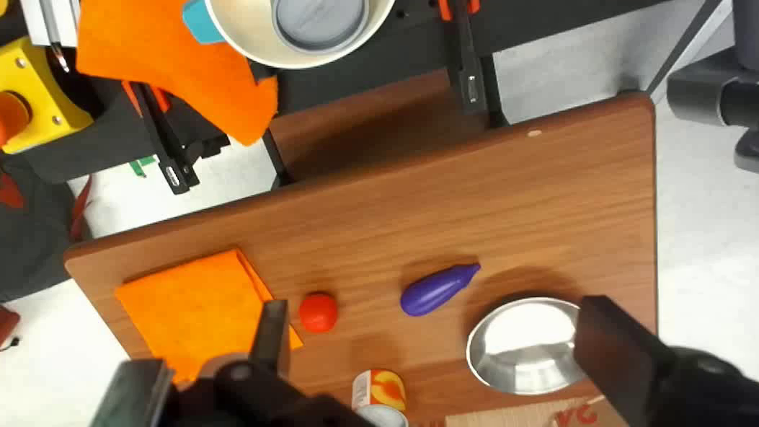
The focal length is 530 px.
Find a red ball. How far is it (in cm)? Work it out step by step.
Pixel: (318, 311)
Opposite edges: (316, 291), (316, 333)
Apparent size = 333 - 291 = 42 px
Physical size ~ 4.4 cm
Distance = focal length * physical size / apparent size = 530 * 4.4 / 42 = 55.5 cm
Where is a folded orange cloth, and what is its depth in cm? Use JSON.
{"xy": [196, 303], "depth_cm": 58.3}
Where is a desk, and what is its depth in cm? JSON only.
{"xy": [571, 195], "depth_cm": 48.8}
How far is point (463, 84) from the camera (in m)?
0.407
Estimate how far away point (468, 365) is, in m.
0.619
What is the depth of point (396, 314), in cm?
58.5
